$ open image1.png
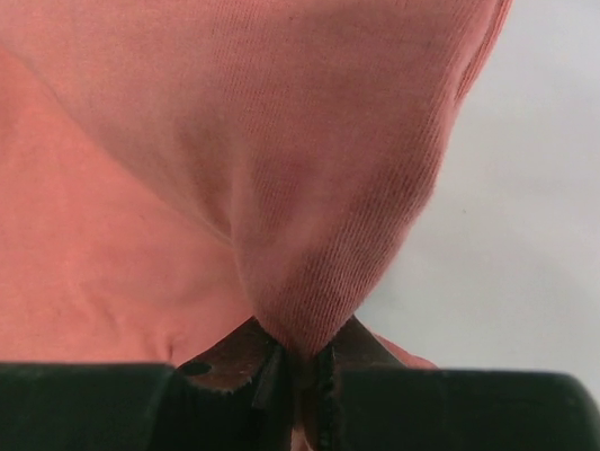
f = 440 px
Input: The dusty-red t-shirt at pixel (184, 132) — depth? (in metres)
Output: Estimated at 0.165 m.
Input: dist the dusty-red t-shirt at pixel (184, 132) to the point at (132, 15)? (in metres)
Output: Looks like 0.050 m.
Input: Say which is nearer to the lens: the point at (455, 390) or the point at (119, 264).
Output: Closer: the point at (455, 390)
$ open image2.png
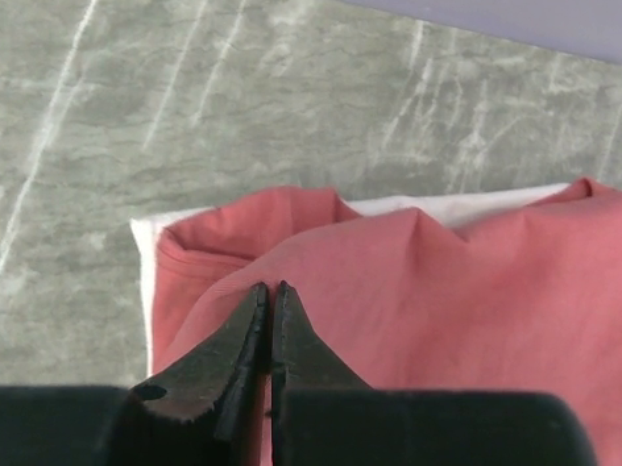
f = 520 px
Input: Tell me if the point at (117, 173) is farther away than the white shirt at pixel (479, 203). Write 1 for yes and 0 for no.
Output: 0
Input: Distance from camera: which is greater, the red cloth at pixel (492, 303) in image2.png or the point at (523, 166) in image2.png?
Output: The point at (523, 166) in image2.png sits farther back.
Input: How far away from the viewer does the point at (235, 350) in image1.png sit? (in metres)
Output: Close to 0.085 m.
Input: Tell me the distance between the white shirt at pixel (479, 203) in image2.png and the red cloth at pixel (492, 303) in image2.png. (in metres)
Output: About 0.061 m, straight-line.
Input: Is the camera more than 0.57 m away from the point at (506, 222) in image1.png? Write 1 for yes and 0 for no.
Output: 0
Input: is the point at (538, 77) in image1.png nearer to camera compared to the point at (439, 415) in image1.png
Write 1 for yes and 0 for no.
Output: 0
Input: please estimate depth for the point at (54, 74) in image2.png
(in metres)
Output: That's 0.225 m.
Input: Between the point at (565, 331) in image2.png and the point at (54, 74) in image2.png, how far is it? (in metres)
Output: That's roughly 0.273 m.
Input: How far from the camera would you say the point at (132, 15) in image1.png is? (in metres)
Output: Close to 0.171 m.
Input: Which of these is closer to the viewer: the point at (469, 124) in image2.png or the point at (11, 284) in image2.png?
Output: The point at (11, 284) in image2.png is closest.
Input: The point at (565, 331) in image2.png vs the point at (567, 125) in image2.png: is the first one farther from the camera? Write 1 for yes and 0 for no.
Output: 0
